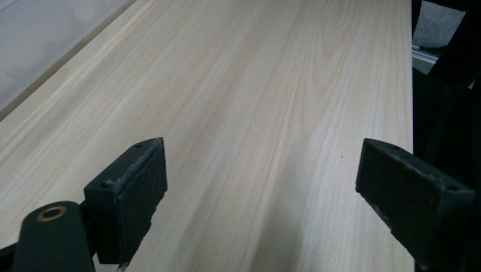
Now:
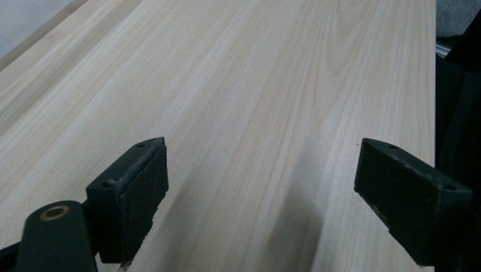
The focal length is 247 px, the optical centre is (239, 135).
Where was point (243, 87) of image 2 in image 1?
[237, 109]
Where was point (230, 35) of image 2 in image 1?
[225, 62]
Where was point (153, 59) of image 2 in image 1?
[156, 86]
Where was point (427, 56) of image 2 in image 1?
[404, 73]
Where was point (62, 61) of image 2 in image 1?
[76, 91]
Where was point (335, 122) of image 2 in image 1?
[321, 137]
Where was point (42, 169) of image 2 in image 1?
[60, 188]
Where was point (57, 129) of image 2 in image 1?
[72, 152]
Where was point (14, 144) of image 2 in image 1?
[35, 166]
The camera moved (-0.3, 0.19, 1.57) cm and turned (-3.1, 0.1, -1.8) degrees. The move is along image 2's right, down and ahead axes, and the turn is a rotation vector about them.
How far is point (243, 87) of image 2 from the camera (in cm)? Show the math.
Same point in image 1: (237, 109)
Lens distortion: small
With the camera's turn undone = (237, 109) rotated by (3.1, -0.1, 1.8) degrees = (238, 95)
Disparity in y = 95 − 87 = 8 px, too small to triangulate
Depth ≈ 14.8 cm
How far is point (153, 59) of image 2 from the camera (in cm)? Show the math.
Same point in image 1: (156, 86)
Lens distortion: small
With the camera's turn undone = (156, 86) rotated by (3.1, -0.1, 1.8) degrees = (156, 69)
Disparity in y = 69 − 59 = 10 px
Pixels from centre = 69 − 135 = -66 px
Depth = (focal length × move down − pixels from centre × move ahead) ÷ disparity = (247 × 0.19 − (-66) × 1.57) ÷ 10 = (46.93 − (-103.62)) ÷ 10 = 150.55 ÷ 10 = 15.1 cm
